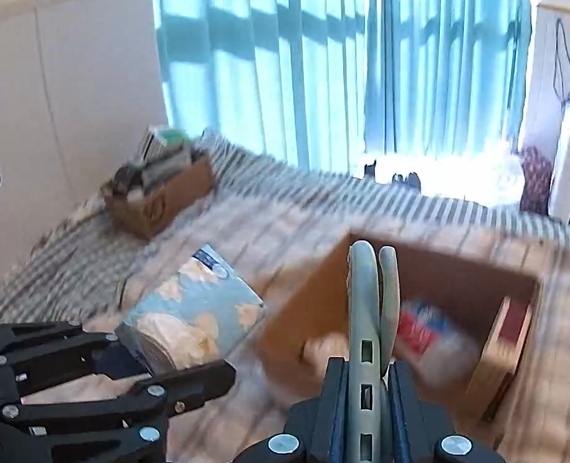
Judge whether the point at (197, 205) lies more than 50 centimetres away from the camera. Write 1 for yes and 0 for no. 1
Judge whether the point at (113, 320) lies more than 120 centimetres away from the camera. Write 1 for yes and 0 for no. 0
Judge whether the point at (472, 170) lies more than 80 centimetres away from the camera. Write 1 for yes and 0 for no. 1
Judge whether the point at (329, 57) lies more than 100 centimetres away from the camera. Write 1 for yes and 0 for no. 1
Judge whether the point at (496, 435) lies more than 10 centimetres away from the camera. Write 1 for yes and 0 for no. 1
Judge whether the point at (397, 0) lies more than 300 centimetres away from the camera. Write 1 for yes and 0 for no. 0
